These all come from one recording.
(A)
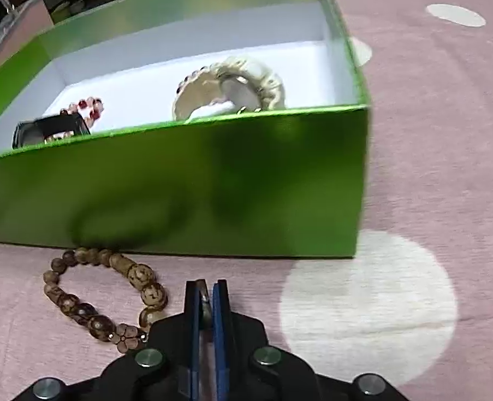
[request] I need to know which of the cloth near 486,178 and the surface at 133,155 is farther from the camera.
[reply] cloth near 486,178
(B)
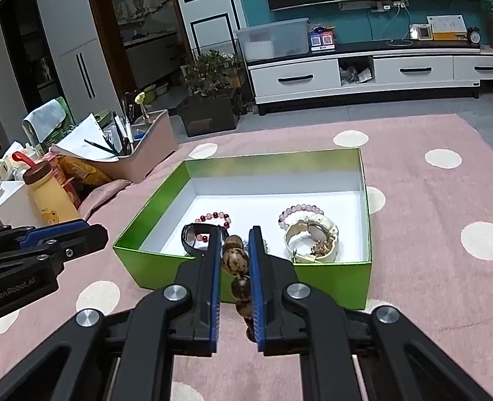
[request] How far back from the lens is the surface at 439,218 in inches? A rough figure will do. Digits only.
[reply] 13
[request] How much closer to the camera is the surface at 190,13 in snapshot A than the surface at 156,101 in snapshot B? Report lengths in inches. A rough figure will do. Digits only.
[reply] 120
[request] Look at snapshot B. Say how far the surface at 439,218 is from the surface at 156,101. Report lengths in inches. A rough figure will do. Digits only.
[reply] 138
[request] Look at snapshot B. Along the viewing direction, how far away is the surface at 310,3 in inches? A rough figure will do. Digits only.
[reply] 65
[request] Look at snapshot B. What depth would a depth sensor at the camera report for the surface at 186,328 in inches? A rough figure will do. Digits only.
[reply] 3
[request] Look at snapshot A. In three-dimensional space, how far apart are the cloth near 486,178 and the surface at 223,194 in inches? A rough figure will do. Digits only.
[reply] 5
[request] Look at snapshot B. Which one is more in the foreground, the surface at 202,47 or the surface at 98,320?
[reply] surface at 98,320
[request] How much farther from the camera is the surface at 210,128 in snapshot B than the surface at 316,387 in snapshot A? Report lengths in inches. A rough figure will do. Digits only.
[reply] 74
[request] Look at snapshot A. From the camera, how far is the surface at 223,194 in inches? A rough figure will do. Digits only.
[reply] 4
